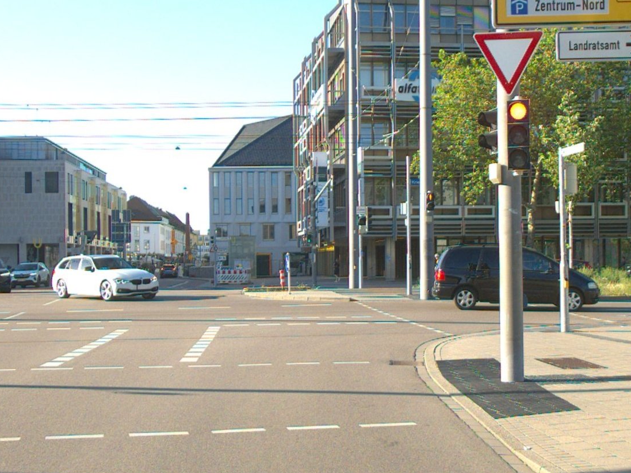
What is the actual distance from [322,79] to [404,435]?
6314cm

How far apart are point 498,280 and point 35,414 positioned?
713 inches

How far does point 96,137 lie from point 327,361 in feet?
73.6

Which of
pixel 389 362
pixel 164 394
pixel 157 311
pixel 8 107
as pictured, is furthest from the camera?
pixel 8 107

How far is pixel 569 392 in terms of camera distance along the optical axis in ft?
33.7

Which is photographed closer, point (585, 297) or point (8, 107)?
point (585, 297)

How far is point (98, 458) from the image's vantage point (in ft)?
23.3

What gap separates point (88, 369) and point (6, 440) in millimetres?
4738

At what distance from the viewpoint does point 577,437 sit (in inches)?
306

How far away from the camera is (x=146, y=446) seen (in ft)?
24.5

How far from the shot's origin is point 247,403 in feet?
31.5

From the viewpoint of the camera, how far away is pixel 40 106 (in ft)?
109

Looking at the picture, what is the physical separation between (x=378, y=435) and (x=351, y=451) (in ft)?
2.01

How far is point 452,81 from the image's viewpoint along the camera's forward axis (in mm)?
60848

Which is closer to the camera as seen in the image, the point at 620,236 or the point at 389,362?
the point at 389,362

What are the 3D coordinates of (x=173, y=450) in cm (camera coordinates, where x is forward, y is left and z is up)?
(740, 113, -163)

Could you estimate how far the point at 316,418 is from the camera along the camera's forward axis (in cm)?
878

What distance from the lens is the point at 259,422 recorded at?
850 centimetres

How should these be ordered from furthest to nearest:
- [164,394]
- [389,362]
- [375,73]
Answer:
1. [375,73]
2. [389,362]
3. [164,394]

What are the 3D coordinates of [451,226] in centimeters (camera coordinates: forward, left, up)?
(6730, -987, 65)

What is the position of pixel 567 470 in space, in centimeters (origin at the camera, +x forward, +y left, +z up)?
(649, -177, -157)

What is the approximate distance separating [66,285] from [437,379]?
2271 cm

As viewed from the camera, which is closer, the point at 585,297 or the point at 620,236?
the point at 585,297
